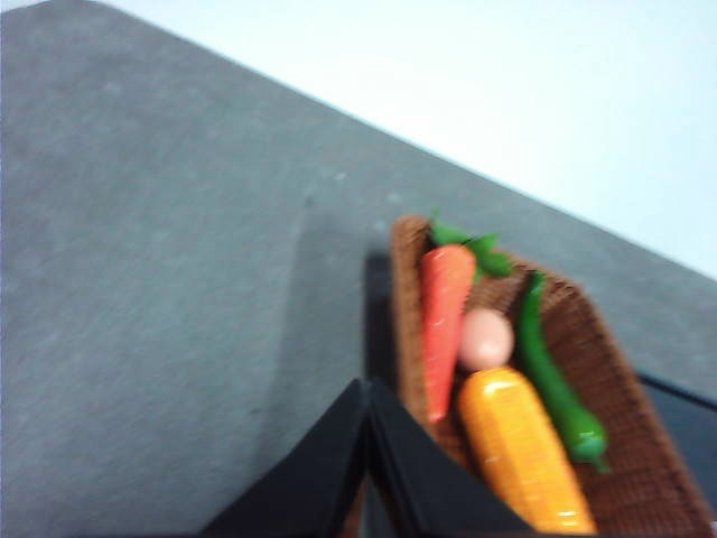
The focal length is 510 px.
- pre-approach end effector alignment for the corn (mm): 86 right, 125 down
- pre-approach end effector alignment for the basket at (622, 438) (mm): 174 right, 161 down
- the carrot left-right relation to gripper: right
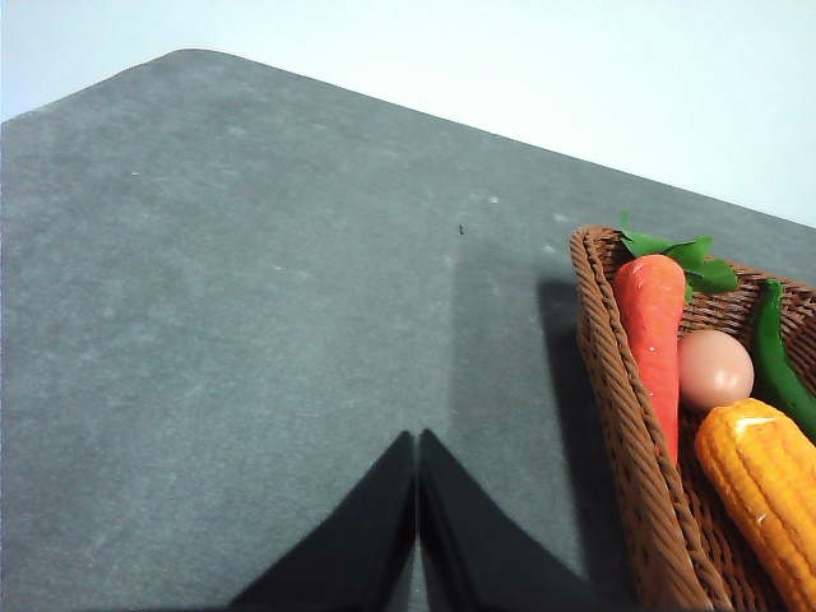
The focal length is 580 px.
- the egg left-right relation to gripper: right
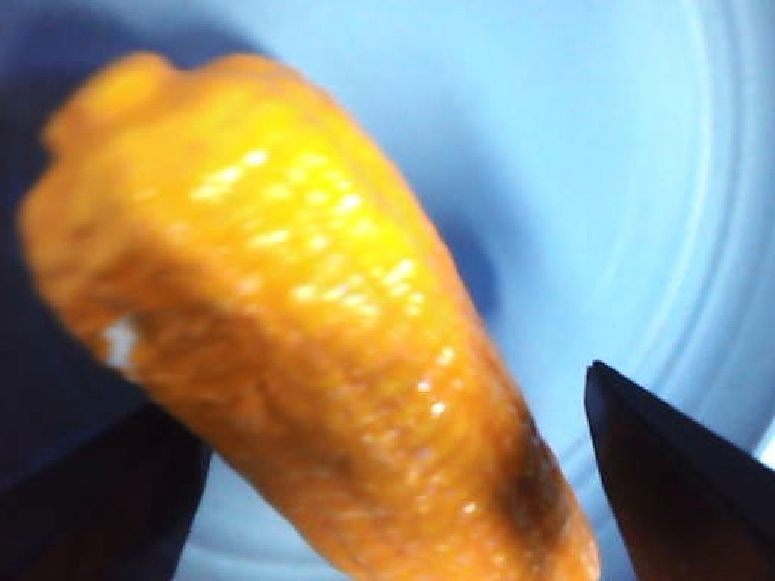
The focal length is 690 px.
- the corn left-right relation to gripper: left
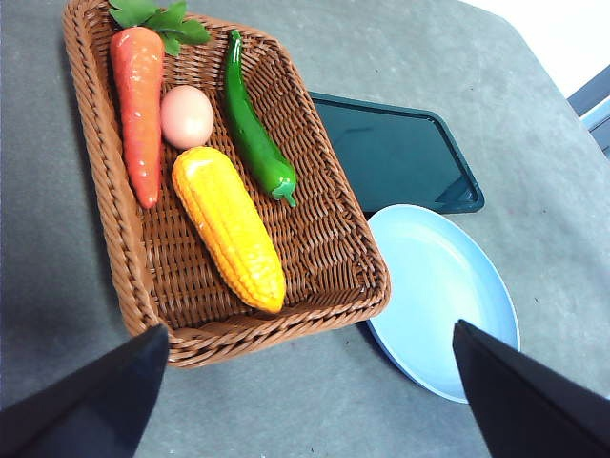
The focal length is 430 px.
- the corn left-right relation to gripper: left
